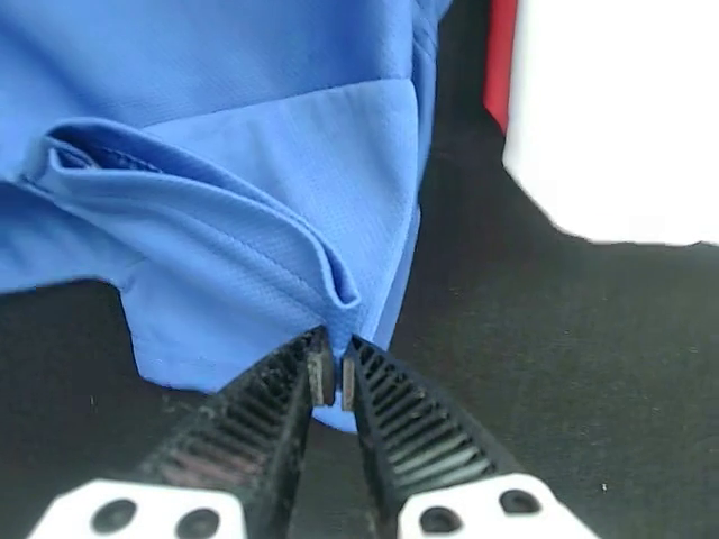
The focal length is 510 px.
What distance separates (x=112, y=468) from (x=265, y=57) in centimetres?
21.0

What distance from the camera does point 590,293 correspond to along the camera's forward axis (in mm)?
230

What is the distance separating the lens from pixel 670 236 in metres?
0.177

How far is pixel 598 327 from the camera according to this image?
9.23 inches

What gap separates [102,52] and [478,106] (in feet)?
0.479

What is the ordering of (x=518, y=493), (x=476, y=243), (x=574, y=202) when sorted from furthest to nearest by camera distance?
1. (x=476, y=243)
2. (x=574, y=202)
3. (x=518, y=493)

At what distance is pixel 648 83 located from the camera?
0.169 meters

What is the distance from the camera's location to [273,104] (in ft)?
0.641

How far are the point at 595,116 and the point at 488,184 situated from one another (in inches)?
2.08

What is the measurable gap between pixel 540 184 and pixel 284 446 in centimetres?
12.8

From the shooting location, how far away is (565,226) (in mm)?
176

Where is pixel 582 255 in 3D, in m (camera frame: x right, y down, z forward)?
(0.100, -0.003, 0.225)

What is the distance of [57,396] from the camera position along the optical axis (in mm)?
242

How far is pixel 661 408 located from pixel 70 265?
277mm

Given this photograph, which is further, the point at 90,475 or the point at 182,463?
the point at 90,475

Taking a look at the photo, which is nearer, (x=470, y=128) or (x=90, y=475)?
(x=470, y=128)

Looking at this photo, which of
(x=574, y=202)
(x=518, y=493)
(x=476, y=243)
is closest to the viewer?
(x=518, y=493)

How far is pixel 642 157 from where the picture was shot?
6.79 inches

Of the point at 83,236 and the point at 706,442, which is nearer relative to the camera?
the point at 83,236

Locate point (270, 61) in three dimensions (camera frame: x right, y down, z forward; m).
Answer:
(-0.031, -0.075, 0.191)

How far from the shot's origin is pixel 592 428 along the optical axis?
25.0cm

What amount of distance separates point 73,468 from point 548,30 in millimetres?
284

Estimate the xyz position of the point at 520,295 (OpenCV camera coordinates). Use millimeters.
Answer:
(75, 15, 230)
